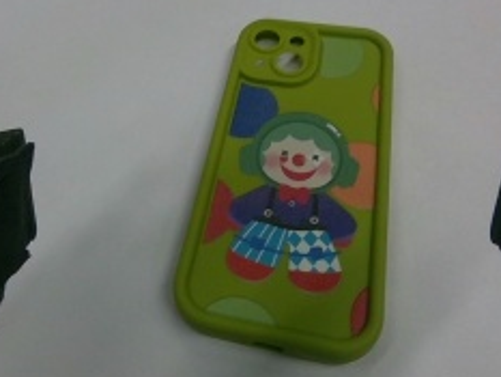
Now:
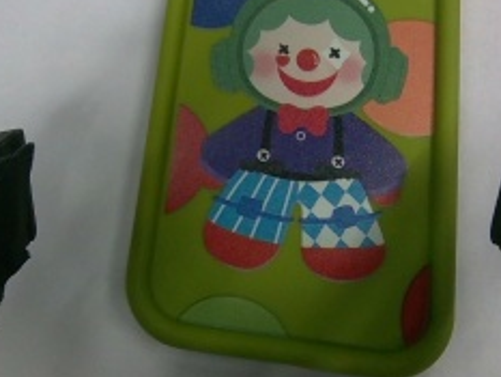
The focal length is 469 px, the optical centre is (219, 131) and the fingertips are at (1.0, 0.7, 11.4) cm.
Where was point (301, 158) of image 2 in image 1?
[291, 216]
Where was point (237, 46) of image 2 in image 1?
[256, 149]
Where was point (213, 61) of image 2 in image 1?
[241, 156]
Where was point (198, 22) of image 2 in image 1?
[234, 134]
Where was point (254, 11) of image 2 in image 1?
[268, 130]
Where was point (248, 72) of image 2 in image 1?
[262, 164]
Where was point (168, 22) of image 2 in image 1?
[215, 132]
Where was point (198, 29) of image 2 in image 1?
[234, 137]
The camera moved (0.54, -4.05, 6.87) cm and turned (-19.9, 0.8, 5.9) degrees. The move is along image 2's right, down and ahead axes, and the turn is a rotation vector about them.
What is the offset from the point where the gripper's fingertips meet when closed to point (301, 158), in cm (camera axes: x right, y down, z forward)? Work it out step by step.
In image 1: (291, 216)
Lens distortion: small
With the camera's turn undone = (291, 216) rotated by (19.9, -0.8, -5.9) degrees = (284, 44)
Disparity in y = 44 − 158 = -114 px
Pixels from centre = 44 − 131 = -87 px
Depth = (focal length × move down − pixels from centre × move ahead) ÷ disparity = (469 × (-4.05) − (-87) × 6.87) ÷ (-114) = (-1899.45 − (-597.69)) ÷ (-114) = -1301.76 ÷ (-114) = 11.4 cm
Right of the camera = (x − centre x) × depth ÷ focal length = (301 − 219) × 11.4 ÷ 469 = 2.0 cm
Down from the camera = (y − centre y) × depth ÷ focal length = (158 − 131) × 11.4 ÷ 469 = 0.7 cm
From the fingertips = (right, down, depth) − fingertips = (2.0, 0.7, 11.4) − (1.0, 0.7, 11.4) = (1.0, 0.0, 0.0) cm
Between the fingers? yes
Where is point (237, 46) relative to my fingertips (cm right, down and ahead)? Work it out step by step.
In image 1: (256, 149)
Lens distortion: small
With the camera's turn undone = (256, 149) rotated by (19.9, -0.8, -5.9) degrees = (244, -22)
Disparity in y = -22 − 46 = -68 px
Pixels from centre = -22 − 131 = -153 px
Depth = (focal length × move down − pixels from centre × move ahead) ÷ disparity = (469 × (-4.05) − (-153) × 6.87) ÷ (-68) = (-1899.45 − (-1051.11)) ÷ (-68) = -848.34 ÷ (-68) = 12.5 cm
Right of the camera = (x − centre x) × depth ÷ focal length = (237 − 219) × 12.5 ÷ 469 = 0.5 cm
Down from the camera = (y − centre y) × depth ÷ focal length = (46 − 131) × 12.5 ÷ 469 = -2.3 cm
From the fingertips = (right, down, depth) − fingertips = (0.5, -2.3, 12.5) − (1.0, 0.7, 11.4) = (-0.5, -3.0, 1.1) cm
Between the fingers? no
